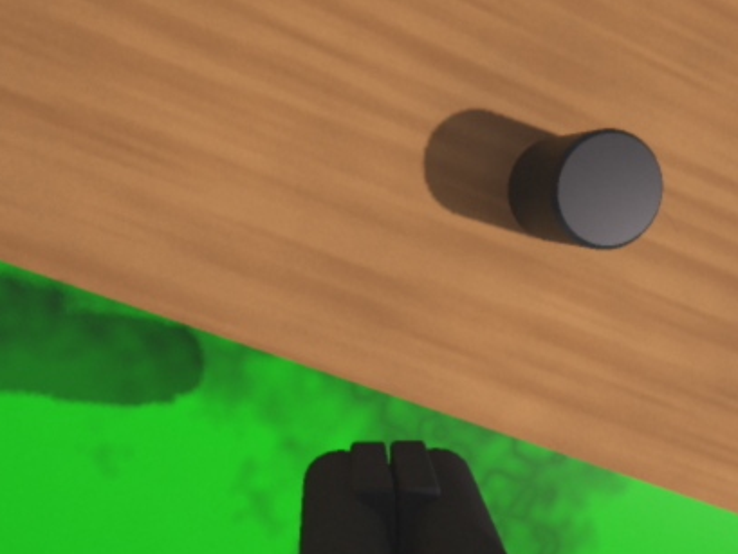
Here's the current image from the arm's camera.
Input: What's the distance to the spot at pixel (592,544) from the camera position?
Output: 7.1 inches from the camera.
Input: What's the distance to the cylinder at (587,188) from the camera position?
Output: 5.4 inches from the camera.
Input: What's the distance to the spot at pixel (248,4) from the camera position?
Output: 5.5 inches from the camera.
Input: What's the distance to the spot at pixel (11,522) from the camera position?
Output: 5.8 inches from the camera.
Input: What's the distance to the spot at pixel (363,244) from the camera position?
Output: 6.1 inches from the camera.
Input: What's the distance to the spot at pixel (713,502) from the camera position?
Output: 7.3 inches from the camera.
